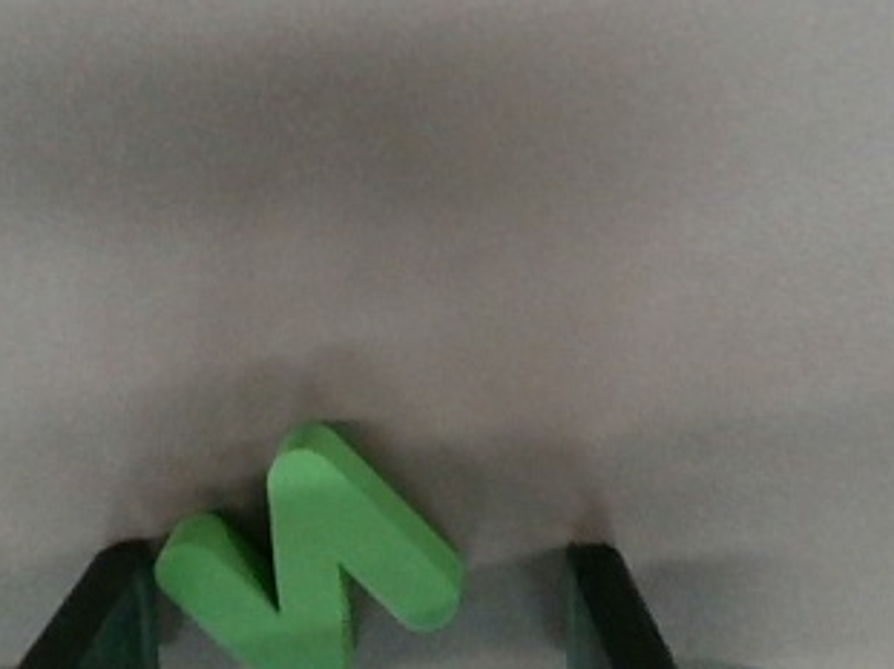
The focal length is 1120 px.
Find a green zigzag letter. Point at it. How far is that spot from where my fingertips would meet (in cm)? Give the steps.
Where the fingertips would meet: pixel (361, 589), depth ~ 16.4 cm
Green zigzag letter: pixel (343, 524), depth ~ 14.1 cm
Forward = object depth - fingertip depth = 14.1 - 16.4 = -2.3 cm
Right of the fingertips ~ -0.1 cm
Down from the fingertips ~ -1.7 cm
Straight-line distance = sqrt(forward**2 + right**2 + down**2) = sqrt((-2.3)**2 + (-0.1)**2 + (-1.7)**2) = 2.9 cm
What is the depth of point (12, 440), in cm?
14.7
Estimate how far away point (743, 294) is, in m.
0.14
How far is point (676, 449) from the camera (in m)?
0.15
